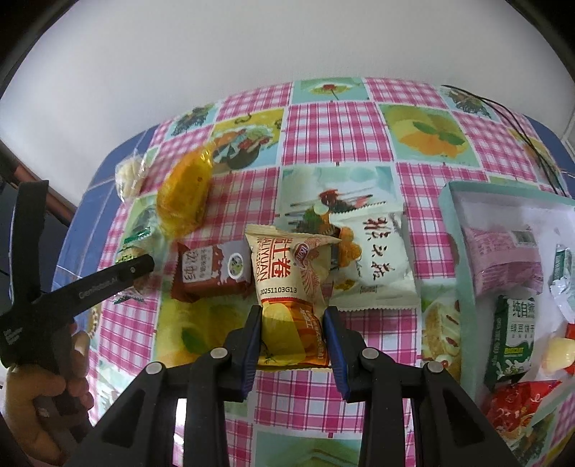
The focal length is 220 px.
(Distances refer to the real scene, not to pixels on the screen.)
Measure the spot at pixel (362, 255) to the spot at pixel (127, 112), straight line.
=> 23.3 inches
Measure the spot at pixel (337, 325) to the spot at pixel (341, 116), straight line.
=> 9.8 inches
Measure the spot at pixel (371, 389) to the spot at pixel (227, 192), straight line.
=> 8.9 inches
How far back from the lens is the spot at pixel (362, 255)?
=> 6.0 inches
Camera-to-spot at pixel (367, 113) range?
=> 9.0 inches
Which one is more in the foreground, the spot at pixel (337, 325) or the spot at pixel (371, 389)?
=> The spot at pixel (371, 389)
